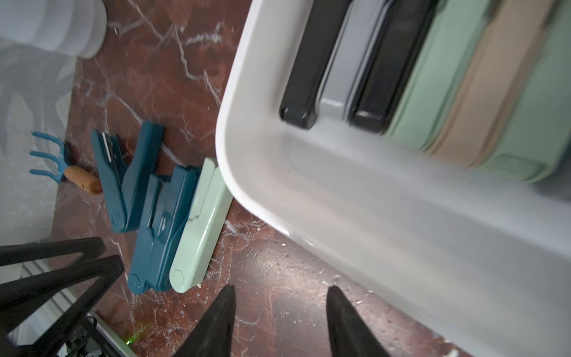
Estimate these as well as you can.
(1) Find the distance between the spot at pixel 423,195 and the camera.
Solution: about 6.1 inches
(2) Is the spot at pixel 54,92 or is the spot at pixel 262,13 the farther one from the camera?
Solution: the spot at pixel 54,92
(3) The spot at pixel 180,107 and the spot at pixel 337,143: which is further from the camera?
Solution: the spot at pixel 180,107
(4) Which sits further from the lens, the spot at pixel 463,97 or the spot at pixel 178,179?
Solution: the spot at pixel 178,179
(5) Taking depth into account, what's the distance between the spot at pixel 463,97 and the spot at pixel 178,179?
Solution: about 9.5 inches
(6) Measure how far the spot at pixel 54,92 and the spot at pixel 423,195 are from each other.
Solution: about 24.3 inches
